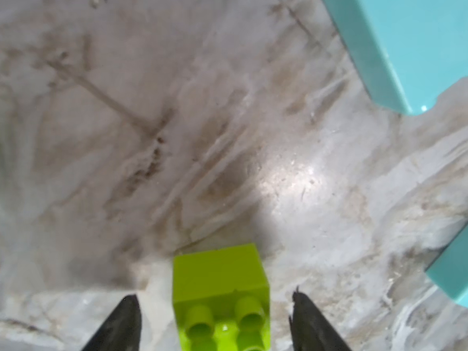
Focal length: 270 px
[request] Estimate the vertical offset, in the end effector's frame, from the end-effector axis to the small lime lego brick at column 219, row 279.
[reply] 14 millimetres up.
[request] how much to nudge the hand left or right for the small lime lego brick at column 219, row 279
[reply] 1 millimetre right.
[request] What is the distance between the camera and the small lime lego brick at column 219, row 279?
1) 89 millimetres
2) 169 millimetres
[reply] 1) 89 millimetres
